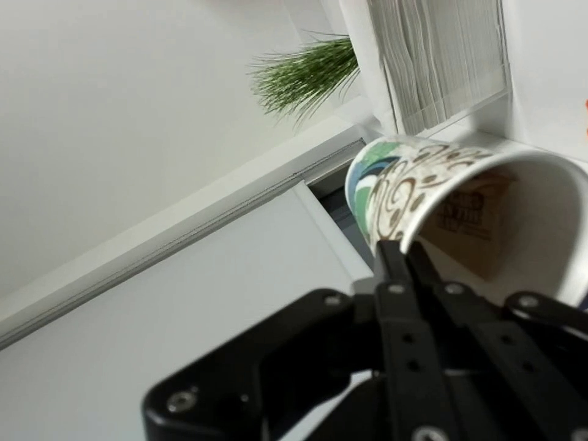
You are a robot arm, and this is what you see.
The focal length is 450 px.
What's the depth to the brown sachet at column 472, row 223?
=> ~0.221 metres.
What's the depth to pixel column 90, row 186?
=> ~1.307 metres.
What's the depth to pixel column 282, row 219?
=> ~1.091 metres.
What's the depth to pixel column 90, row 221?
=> ~1.338 metres.
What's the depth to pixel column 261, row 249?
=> ~1.016 metres.
